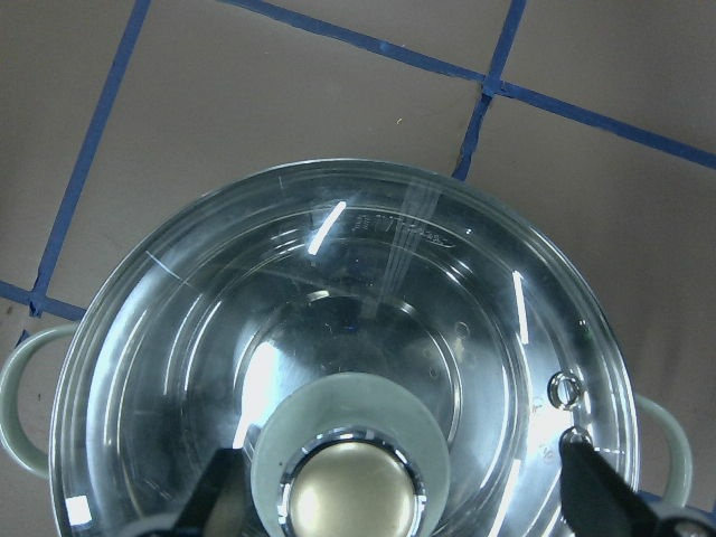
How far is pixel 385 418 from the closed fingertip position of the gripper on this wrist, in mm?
18

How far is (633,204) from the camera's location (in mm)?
360

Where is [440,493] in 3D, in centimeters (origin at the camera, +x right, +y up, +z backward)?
(2.8, -7.8, -18.0)

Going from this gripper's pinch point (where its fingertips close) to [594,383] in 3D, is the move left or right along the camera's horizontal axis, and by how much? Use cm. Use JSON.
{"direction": "right", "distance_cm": 8.9}

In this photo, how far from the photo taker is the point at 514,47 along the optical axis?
361mm

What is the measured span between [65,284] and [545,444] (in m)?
0.31

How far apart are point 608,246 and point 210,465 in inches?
12.32

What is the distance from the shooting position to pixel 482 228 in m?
0.23

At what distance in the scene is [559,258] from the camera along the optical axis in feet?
0.73

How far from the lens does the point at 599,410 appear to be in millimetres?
224

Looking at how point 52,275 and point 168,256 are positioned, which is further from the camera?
point 52,275

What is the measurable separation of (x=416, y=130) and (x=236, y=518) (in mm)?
282

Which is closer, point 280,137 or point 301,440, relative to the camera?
point 301,440

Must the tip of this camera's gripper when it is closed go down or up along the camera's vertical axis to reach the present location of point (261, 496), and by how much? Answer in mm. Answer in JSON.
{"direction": "down", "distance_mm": 19}

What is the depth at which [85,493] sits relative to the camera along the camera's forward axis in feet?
0.70

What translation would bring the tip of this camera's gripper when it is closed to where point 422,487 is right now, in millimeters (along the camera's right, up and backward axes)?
(7, -9, 1)

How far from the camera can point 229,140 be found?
1.161ft

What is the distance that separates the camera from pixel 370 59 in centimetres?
35.8

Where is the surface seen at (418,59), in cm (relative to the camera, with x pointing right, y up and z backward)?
(4.0, 14.4, -35.9)

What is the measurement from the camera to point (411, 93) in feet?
1.18

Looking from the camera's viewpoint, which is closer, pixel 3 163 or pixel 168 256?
pixel 168 256

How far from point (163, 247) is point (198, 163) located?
0.490ft

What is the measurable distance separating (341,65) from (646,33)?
21.5 centimetres

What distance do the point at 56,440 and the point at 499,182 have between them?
29.4 centimetres

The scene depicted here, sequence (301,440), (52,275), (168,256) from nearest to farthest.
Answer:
1. (301,440)
2. (168,256)
3. (52,275)

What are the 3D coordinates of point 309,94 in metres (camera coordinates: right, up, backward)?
(-0.035, 0.119, -0.356)

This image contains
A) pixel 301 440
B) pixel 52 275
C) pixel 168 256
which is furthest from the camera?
pixel 52 275
